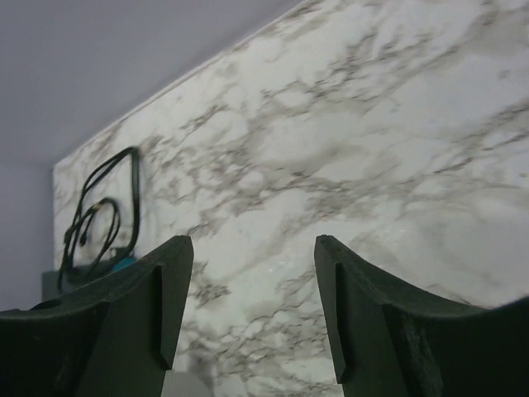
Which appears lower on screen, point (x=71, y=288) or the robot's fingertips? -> point (x=71, y=288)
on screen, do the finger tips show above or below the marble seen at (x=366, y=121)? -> below
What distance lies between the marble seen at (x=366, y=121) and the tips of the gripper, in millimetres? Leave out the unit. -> 235
